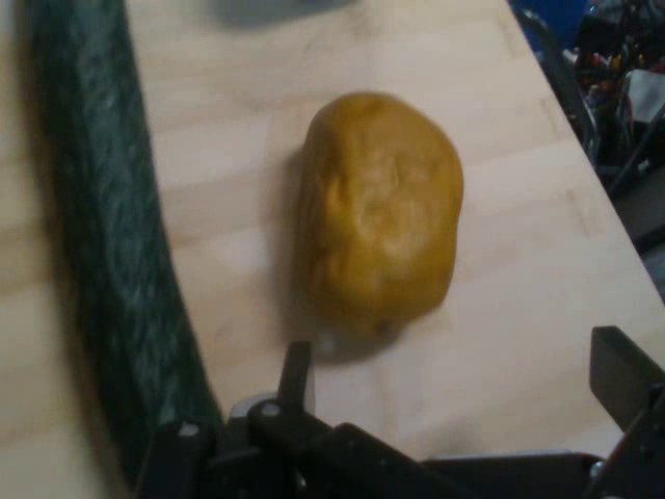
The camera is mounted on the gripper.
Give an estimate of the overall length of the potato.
It's about 96 mm long.

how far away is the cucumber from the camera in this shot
The cucumber sits about 207 mm away.

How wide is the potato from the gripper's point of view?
Best guess: 59 mm.

